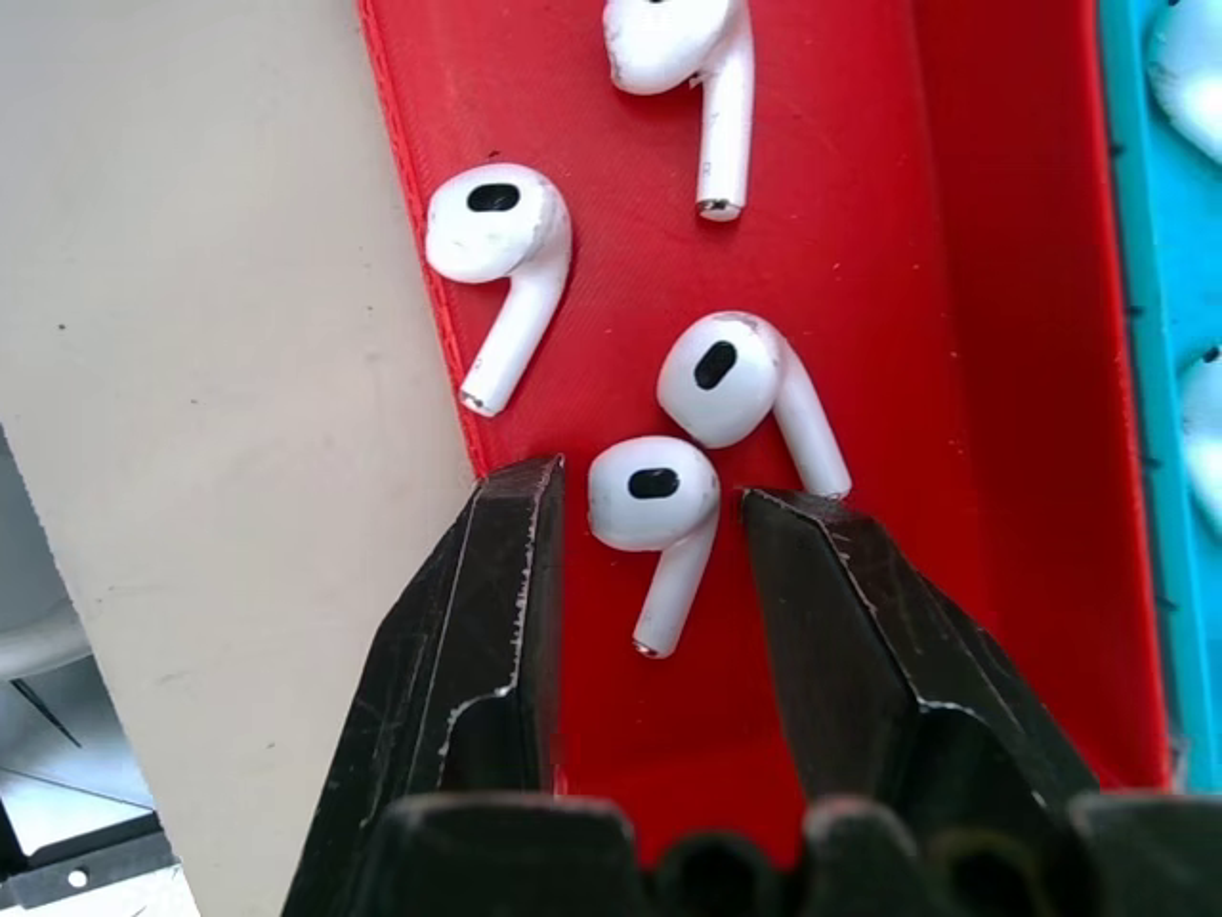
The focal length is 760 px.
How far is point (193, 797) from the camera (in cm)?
12.1
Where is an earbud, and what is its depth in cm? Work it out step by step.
Location: (499, 218)
Endpoints: (498, 165), (498, 411)
Span in the image = 411 − 165 = 246 px
Physical span ≈ 3.2 cm
Distance from the camera = focal length × physical span / span in the image = 760 × 3.2 / 246 = 9.9 cm
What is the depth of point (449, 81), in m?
0.103
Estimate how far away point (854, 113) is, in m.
0.107
